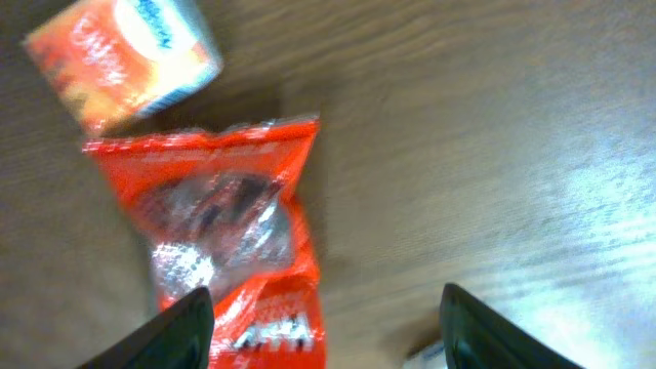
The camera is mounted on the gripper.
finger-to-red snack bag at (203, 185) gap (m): 0.095
